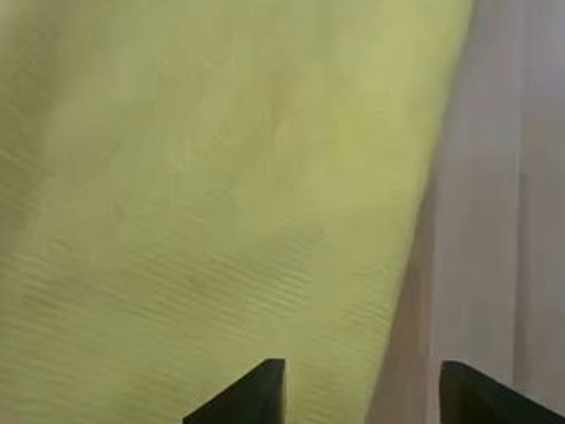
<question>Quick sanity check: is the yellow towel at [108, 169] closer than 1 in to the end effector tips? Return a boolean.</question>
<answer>false</answer>
